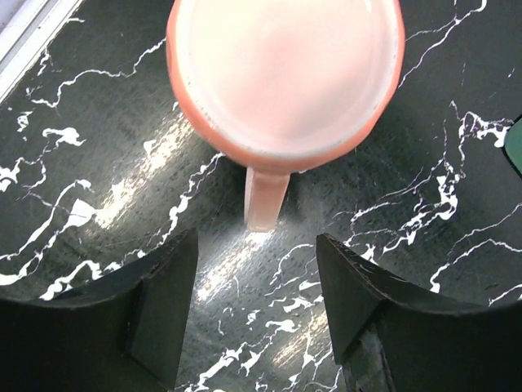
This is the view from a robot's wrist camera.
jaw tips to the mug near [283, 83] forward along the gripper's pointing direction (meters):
0.01
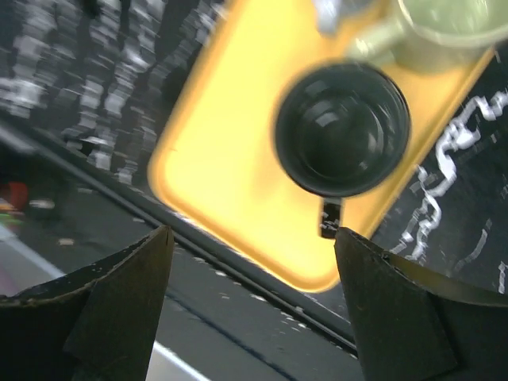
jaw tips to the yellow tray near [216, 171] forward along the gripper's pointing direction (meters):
0.14
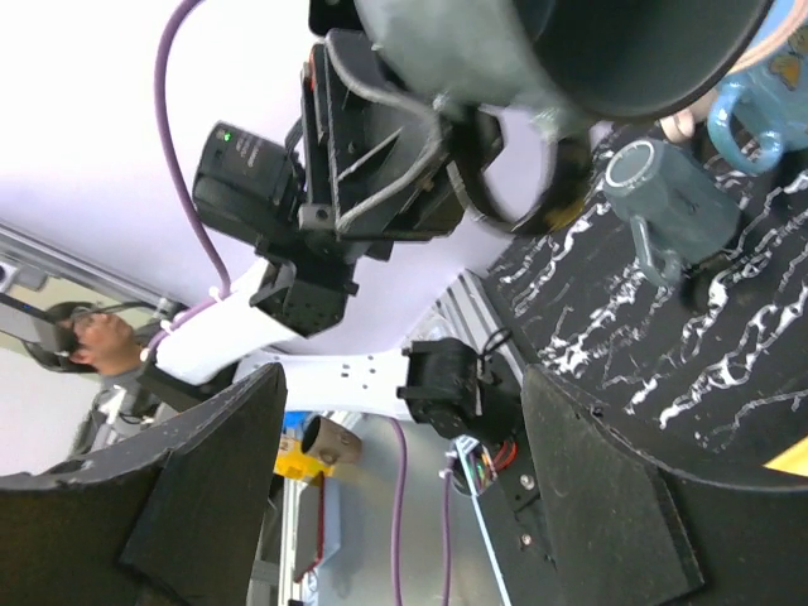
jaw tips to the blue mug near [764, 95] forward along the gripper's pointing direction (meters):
0.30
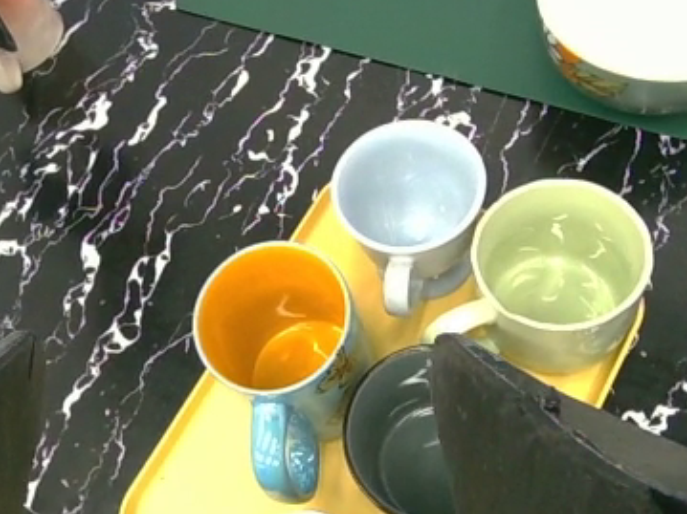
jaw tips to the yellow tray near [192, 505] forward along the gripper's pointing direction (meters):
0.10
